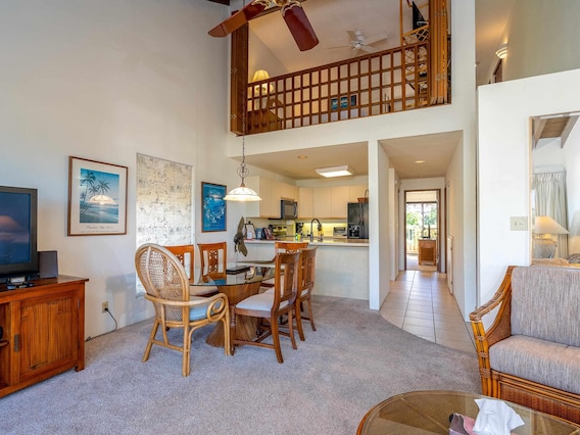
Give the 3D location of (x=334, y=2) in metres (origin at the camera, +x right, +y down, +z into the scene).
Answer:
(0.71, -3.50, 5.04)

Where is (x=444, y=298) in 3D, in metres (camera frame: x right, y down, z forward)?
(2.42, 1.27, 4.94)

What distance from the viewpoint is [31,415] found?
1.80 metres

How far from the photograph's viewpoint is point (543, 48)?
3.75 metres

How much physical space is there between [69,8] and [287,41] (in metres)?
4.05

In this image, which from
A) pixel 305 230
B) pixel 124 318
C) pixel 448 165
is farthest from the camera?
pixel 305 230

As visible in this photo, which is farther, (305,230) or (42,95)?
(305,230)

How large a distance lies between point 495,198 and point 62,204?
153 inches

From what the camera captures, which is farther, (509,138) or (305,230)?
(305,230)

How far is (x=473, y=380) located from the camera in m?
2.32

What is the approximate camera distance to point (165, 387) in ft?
7.04

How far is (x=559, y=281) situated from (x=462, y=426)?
1.48m

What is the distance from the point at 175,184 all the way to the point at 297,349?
2.67m

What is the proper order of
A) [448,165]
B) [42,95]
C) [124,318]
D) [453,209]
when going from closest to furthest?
[42,95] → [124,318] → [453,209] → [448,165]

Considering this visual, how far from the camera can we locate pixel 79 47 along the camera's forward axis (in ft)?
9.59

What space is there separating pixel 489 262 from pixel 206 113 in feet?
13.3

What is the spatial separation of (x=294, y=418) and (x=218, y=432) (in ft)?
1.48

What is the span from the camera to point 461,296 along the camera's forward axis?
13.6 ft

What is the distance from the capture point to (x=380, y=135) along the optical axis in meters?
4.15

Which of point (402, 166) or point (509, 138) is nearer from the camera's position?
point (509, 138)

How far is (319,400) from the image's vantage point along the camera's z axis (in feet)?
6.61

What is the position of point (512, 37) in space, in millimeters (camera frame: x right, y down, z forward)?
(3575, -2913, 5132)

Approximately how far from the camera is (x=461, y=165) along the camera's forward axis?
13.2 ft
